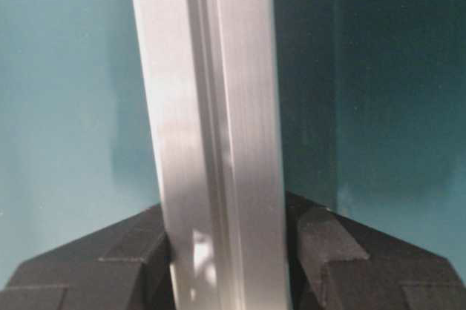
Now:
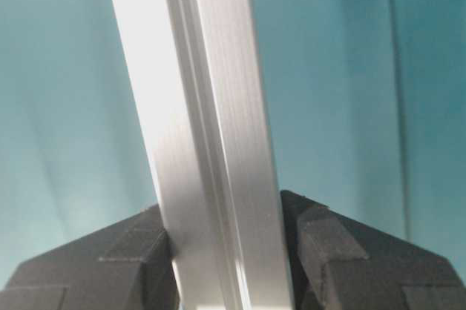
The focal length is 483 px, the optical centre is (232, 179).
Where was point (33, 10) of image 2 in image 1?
out of view
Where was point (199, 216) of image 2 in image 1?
moved
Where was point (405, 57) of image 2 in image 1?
out of view
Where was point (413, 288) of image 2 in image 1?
on the gripper
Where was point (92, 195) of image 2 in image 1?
out of view
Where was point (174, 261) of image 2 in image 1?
moved
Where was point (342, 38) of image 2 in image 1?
out of view
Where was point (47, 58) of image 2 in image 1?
out of view
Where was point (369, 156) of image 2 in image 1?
out of view
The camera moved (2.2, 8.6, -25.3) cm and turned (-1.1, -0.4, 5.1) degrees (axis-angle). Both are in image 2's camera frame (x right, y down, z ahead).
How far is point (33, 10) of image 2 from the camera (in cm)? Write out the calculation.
Same point in image 1: out of view, so can't triangulate
Estimated depth ≈ 41.0 cm
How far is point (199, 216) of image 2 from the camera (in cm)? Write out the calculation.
Same point in image 1: it moved, so can't triangulate
Estimated depth ≈ 11.5 cm
